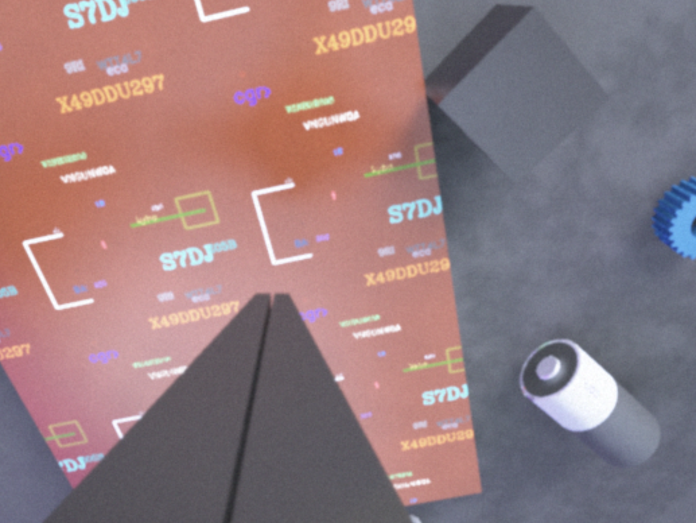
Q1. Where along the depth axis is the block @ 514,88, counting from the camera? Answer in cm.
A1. Estimated at 14.3 cm.

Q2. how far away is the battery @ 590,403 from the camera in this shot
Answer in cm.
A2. Somewhere near 19.8 cm.

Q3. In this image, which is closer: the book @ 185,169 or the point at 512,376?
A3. The book @ 185,169 is the nearer one.

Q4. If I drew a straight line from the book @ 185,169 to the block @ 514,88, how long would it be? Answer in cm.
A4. About 9.6 cm, straight-line.

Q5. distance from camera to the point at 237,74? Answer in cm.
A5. Approximately 15.4 cm.

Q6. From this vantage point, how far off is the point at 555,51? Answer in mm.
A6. Close to 139 mm.

